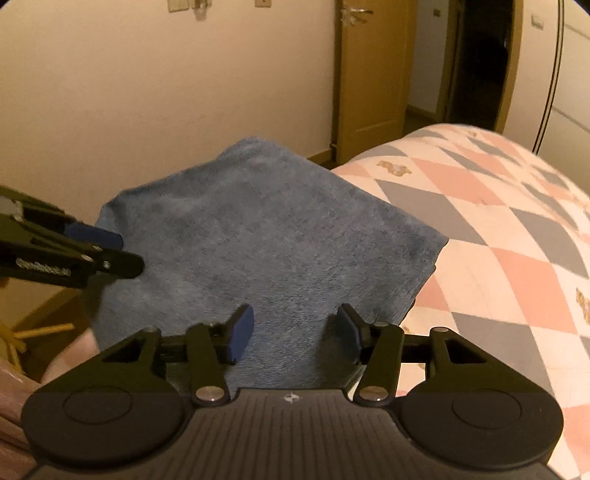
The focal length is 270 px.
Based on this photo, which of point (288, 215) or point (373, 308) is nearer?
point (373, 308)

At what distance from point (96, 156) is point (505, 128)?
7.289 ft

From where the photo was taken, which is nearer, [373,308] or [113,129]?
[373,308]

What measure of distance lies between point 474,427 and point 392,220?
6.11 inches

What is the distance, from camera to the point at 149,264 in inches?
7.44

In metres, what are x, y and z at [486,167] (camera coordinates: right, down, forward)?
(0.487, -0.211, 0.540)

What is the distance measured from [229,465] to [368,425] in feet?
0.094

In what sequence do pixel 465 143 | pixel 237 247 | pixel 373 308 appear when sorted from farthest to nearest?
pixel 465 143 > pixel 237 247 > pixel 373 308

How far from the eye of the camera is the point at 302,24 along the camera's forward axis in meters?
1.043

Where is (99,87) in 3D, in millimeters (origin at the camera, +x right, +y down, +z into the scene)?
(-694, -595, 684)

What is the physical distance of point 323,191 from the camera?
0.740 feet

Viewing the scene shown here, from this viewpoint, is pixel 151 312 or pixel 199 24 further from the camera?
pixel 199 24

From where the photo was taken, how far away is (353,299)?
0.483 ft

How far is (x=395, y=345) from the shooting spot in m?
0.079

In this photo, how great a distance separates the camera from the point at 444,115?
2.433 meters

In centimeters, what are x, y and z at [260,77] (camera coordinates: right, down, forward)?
(-14.6, -83.5, 112.6)

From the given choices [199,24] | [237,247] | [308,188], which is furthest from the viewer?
[199,24]

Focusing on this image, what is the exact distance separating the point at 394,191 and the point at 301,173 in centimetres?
25.2

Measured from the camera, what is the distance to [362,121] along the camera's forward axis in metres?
1.666

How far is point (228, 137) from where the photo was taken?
1.230 metres

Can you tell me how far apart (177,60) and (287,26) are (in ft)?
1.885

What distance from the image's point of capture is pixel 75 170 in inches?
31.32

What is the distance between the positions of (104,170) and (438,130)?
1.219 metres
